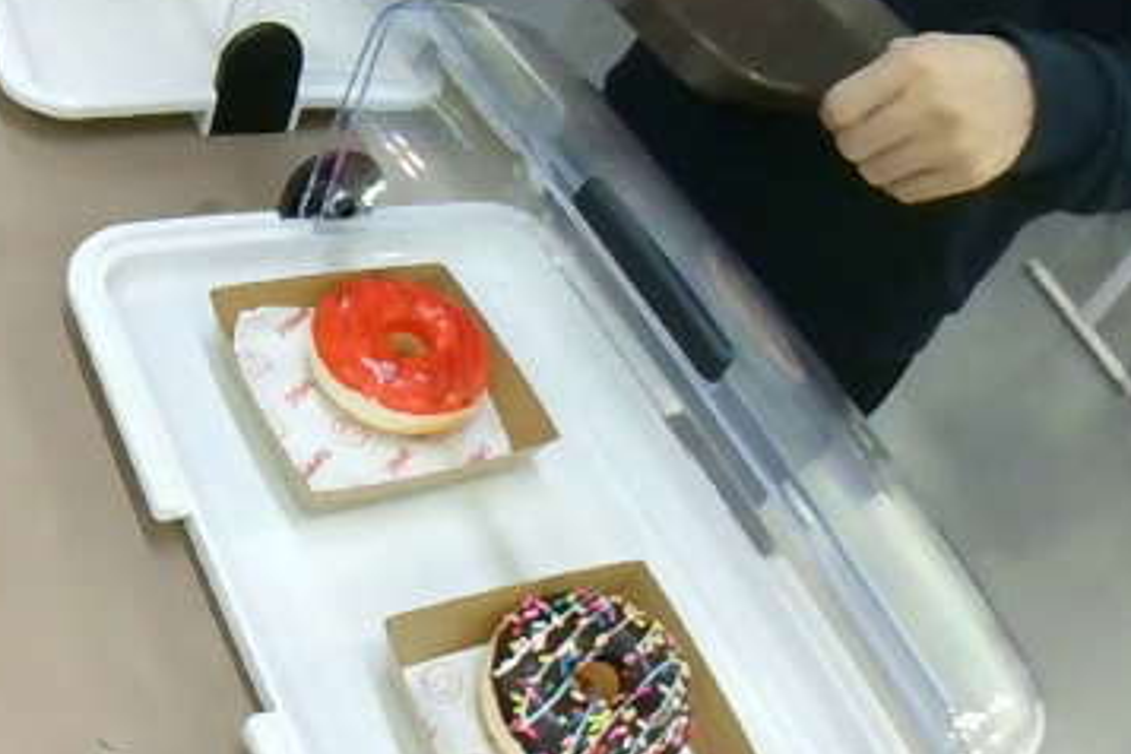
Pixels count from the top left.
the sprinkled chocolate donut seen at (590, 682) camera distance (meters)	0.474
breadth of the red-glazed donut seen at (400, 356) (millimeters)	90
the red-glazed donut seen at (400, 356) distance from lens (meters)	0.570
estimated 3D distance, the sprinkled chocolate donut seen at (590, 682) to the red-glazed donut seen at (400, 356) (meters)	0.193
